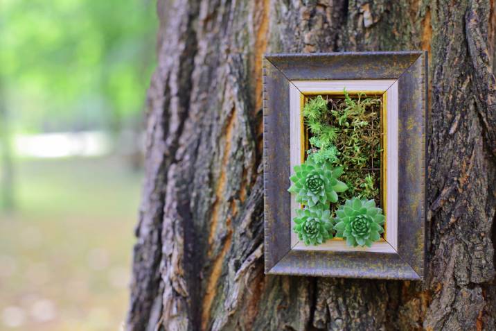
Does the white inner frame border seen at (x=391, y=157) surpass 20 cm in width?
no

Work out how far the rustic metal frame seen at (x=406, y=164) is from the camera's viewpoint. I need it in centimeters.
75.1 cm

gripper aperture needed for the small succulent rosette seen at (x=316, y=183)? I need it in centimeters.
5.7 cm

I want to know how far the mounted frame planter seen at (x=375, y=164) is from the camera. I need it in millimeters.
765 mm

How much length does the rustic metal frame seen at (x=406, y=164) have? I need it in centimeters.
24.0 cm

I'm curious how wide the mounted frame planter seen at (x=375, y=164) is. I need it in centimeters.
17.1 cm

